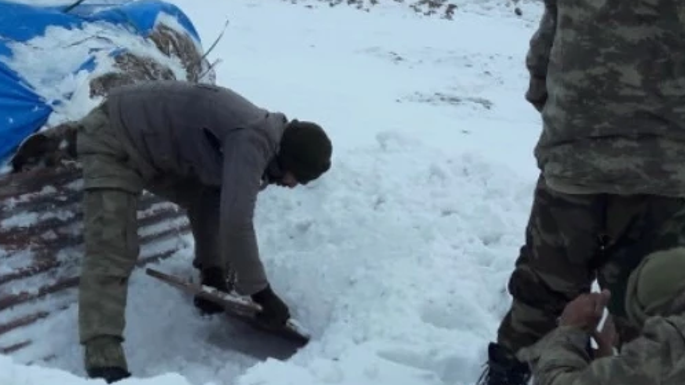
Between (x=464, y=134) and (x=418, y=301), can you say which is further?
(x=464, y=134)

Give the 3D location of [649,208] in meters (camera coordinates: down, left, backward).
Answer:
(0.04, -0.86, -2.61)

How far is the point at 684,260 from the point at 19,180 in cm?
288

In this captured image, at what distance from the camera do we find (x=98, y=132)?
377 centimetres

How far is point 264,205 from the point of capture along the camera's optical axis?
4713 mm

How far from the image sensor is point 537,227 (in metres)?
2.79

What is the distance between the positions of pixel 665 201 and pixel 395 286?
1444 mm

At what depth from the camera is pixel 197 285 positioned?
4.20m

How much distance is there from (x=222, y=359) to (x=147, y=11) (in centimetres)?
205

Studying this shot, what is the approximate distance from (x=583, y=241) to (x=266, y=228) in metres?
2.17

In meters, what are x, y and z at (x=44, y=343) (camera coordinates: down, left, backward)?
(0.60, 1.17, -3.82)

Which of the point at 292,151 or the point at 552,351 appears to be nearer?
the point at 552,351

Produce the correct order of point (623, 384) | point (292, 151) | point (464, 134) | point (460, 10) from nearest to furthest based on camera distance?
point (623, 384) → point (292, 151) → point (464, 134) → point (460, 10)

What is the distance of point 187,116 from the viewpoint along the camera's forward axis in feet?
12.0

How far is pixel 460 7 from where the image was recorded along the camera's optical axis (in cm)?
1423

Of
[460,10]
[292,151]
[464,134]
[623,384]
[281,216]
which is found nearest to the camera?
[623,384]

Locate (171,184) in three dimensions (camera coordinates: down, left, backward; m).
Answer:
(-0.03, 0.71, -3.99)

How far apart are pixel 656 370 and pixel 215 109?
215cm

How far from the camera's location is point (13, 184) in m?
4.00

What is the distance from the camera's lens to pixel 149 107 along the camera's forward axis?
146 inches

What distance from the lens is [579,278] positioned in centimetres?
277

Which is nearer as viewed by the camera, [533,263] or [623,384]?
[623,384]

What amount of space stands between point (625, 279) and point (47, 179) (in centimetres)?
249
